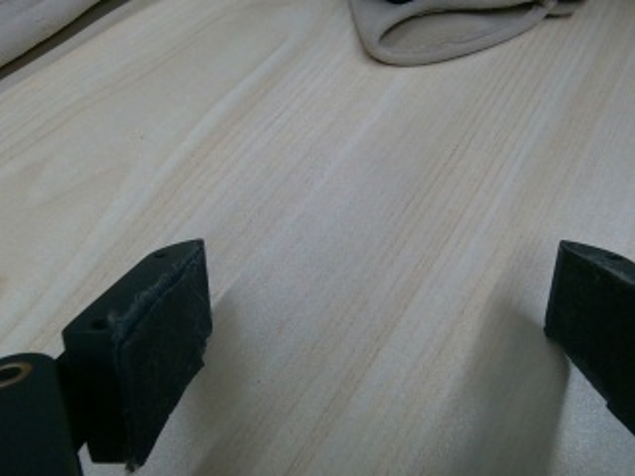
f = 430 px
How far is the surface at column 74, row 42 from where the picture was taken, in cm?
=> Roughly 15.6 cm.
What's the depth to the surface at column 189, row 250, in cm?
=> I'd estimate 8.4 cm.
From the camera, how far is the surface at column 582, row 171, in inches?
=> Roughly 4.8 in from the viewpoint.
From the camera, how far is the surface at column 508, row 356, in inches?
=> 3.9 in.
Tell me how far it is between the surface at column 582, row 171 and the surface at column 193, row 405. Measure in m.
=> I get 0.122 m.
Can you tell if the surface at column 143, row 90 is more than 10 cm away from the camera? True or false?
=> True
